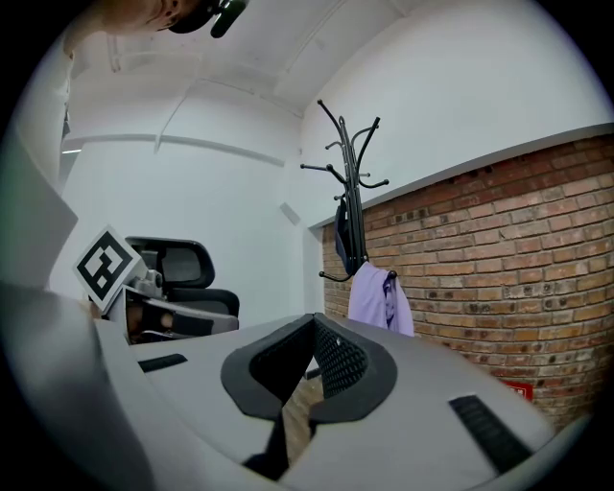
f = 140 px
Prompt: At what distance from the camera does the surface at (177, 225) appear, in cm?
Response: 87.3 cm

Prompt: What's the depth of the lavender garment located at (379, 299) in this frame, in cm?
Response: 32.5 cm

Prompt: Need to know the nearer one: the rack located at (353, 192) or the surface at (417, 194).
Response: the rack located at (353, 192)

